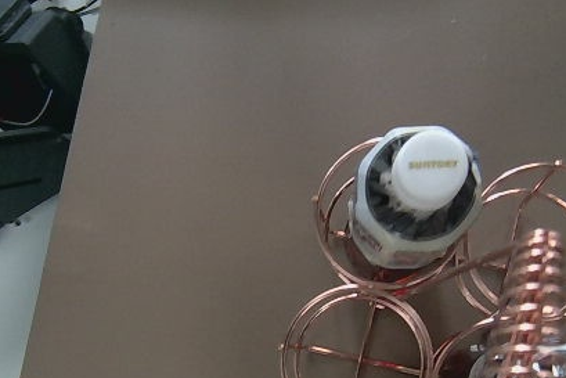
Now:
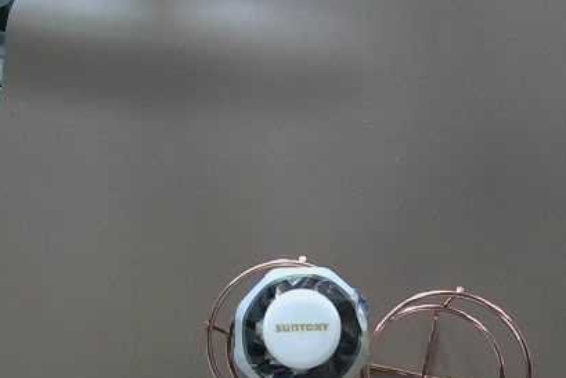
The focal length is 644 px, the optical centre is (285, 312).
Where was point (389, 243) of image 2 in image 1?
[476, 141]
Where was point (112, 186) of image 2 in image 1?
[208, 91]
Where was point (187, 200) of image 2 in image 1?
[279, 103]
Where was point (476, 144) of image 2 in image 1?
[564, 44]
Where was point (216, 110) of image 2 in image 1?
[307, 16]
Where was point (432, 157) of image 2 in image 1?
[520, 57]
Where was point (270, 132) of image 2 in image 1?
[360, 36]
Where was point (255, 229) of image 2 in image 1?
[345, 130]
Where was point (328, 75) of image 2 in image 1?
out of view
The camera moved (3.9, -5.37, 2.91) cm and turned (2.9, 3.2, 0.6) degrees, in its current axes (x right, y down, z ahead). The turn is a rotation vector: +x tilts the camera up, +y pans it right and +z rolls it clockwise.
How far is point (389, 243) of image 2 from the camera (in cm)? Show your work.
Same point in image 1: (476, 141)
Lens distortion: small
Corrected for the turn = (476, 141) rotated by (-2.9, -3.2, -0.6) degrees = (434, 176)
Shift in y = 176 - 243 = -67 px
Pixels from centre = 176 - 312 = -136 px
Depth = (focal length * move down - pixels from centre * move ahead) / shift = (644 * (-5.37) - (-136) * 2.91) / (-67) = (-3458.28 - (-395.76)) / (-67) = -3062.52 / (-67) = 45.7 cm
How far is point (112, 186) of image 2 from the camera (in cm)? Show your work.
Same point in image 1: (208, 91)
Lens distortion: small
Corrected for the turn = (208, 91) rotated by (-2.9, -3.2, -0.6) degrees = (171, 126)
Shift in y = 126 - 186 = -60 px
Pixels from centre = 126 - 312 = -186 px
Depth = (focal length * move down - pixels from centre * move ahead) / shift = (644 * (-5.37) - (-186) * 2.91) / (-60) = (-3458.28 - (-541.26)) / (-60) = -2917.02 / (-60) = 48.6 cm
